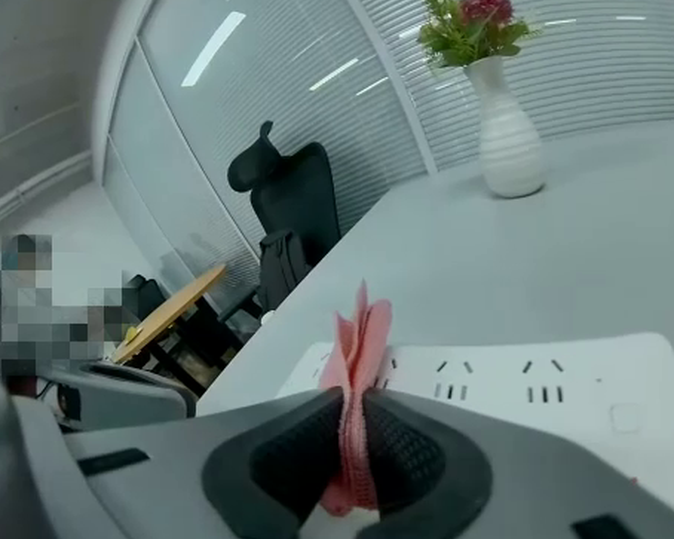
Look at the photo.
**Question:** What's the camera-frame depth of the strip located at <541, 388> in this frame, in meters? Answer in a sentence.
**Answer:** The estimated depth of the strip located at <541, 388> from the camera is 0.066 meters.

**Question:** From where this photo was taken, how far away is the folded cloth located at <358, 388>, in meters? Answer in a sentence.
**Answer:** Measured from the camera, the folded cloth located at <358, 388> is 0.099 meters away.

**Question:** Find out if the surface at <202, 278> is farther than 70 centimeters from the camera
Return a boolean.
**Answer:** True

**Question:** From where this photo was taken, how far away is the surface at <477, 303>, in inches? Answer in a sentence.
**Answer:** The distance from the camera to the surface at <477, 303> is 6.3 inches.

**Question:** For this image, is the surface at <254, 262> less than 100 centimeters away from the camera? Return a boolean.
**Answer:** False

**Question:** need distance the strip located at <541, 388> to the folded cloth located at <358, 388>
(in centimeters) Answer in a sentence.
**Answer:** A straight line from the strip located at <541, 388> to the folded cloth located at <358, 388> would be 8.4 centimeters long.

